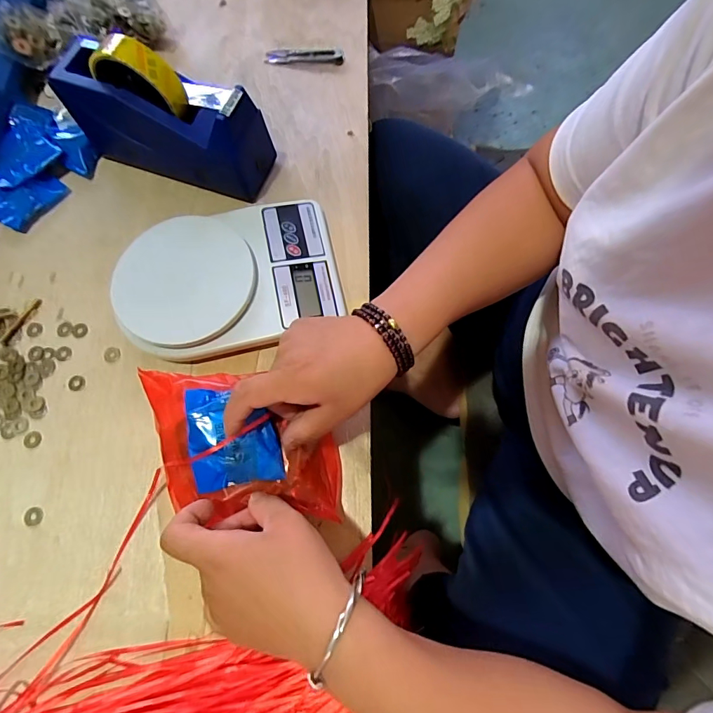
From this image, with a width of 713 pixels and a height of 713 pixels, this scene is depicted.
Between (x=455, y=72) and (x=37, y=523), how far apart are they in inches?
28.54

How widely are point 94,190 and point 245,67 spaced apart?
23.7cm

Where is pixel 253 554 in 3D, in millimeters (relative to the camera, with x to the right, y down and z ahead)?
(-62, 119, 251)

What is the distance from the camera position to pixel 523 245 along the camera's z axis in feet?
1.08

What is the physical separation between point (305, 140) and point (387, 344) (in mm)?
319

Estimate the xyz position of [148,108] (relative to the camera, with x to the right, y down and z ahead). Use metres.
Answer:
(-0.199, -0.238, 0.400)

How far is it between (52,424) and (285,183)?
33.9 cm

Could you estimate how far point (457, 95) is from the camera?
61.8cm

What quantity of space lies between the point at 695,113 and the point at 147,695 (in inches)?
19.70

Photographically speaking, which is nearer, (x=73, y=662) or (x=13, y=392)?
(x=73, y=662)

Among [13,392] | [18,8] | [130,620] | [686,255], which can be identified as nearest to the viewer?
[686,255]

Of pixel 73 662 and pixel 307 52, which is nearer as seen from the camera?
pixel 73 662

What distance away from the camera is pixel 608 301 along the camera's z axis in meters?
0.25

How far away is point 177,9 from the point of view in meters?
0.56

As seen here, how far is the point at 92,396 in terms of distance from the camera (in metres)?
0.40

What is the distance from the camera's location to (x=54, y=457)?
1.273ft

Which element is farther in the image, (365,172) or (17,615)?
(365,172)

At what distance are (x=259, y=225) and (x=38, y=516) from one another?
0.34 m

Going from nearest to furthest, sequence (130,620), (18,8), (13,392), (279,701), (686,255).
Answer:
(686,255), (279,701), (130,620), (13,392), (18,8)

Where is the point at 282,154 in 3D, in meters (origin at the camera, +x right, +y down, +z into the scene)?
(-0.086, -0.234, 0.484)

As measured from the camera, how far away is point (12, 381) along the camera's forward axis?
0.41m

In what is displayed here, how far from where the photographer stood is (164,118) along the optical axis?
40.4cm

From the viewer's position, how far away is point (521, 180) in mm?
335
